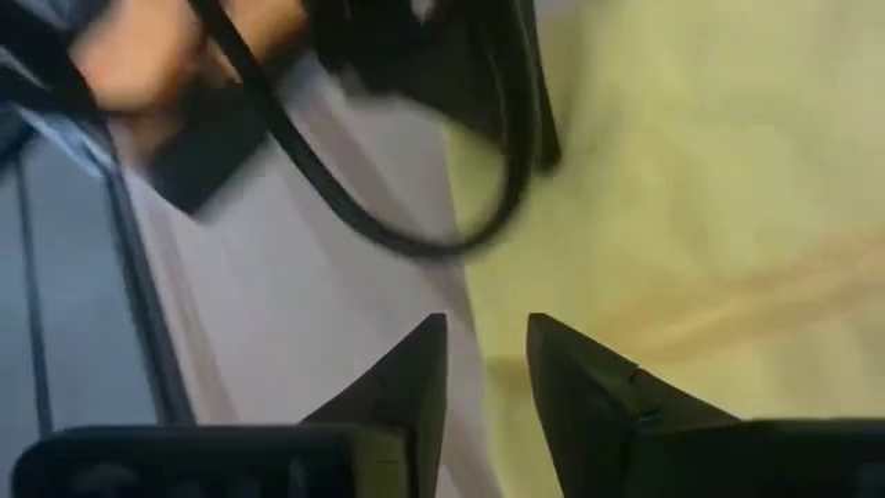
> Give the along-axis distance from the fingertip plane to the yellow fabric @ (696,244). [centimeters] No need to be exact.
About 4 centimeters, forward only.
> From the wrist camera, does the yellow fabric show up left or right of the gripper?
The answer is right.
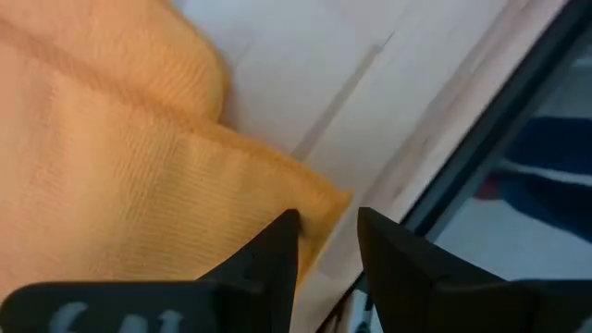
> From the wrist camera, does the orange towel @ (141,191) show up left or right of the gripper?
The answer is left.
